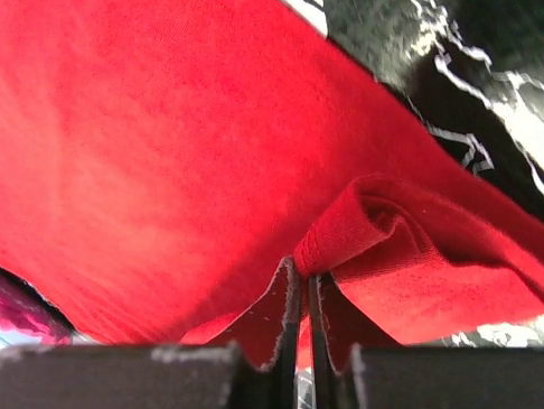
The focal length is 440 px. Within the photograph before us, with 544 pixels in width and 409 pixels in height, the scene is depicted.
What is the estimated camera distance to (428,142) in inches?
5.86

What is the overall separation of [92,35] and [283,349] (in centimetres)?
18.2

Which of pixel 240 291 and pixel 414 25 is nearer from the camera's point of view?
pixel 414 25

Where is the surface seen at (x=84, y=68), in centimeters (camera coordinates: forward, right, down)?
(22.4, -9.2, -6.7)

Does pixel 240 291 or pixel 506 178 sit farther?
pixel 240 291

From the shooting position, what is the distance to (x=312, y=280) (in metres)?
0.121

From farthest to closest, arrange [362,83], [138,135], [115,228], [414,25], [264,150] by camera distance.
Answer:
[115,228] > [138,135] > [264,150] > [362,83] > [414,25]

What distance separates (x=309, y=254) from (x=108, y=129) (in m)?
0.169

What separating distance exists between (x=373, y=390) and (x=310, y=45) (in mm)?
136

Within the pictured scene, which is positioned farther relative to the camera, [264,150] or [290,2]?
[264,150]

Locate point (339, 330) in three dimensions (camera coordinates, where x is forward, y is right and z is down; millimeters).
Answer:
(84, 13, 24)

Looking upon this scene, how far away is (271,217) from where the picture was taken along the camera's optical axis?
22.9 centimetres

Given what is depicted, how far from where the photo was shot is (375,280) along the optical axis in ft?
0.503

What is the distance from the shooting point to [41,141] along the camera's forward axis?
30.8 centimetres

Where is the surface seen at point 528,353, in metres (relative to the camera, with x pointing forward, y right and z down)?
(0.032, 0.020, 0.012)

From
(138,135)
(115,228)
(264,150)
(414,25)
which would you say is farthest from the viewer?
(115,228)

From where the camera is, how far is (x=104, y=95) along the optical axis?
23.1cm

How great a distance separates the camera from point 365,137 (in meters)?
0.162

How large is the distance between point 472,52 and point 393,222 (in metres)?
0.056

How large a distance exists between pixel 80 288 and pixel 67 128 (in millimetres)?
301

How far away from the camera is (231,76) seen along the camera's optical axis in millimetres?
177

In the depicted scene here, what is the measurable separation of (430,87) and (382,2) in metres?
0.030

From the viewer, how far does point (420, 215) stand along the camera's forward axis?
14.4 centimetres
